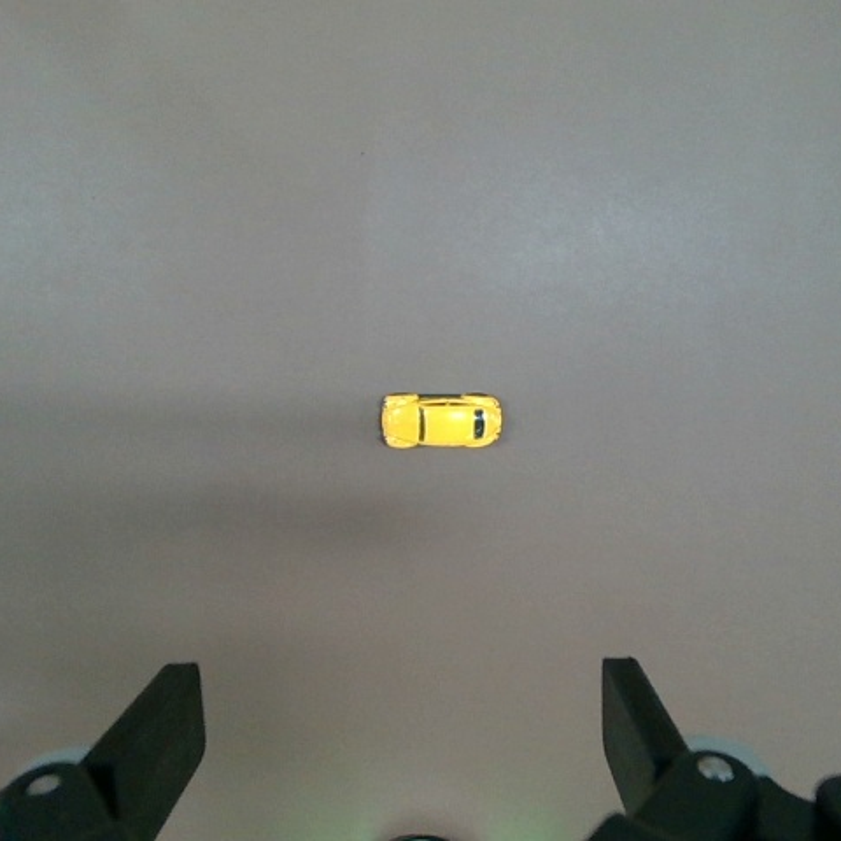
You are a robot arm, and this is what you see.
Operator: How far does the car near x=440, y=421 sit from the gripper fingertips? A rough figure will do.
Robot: 42 centimeters
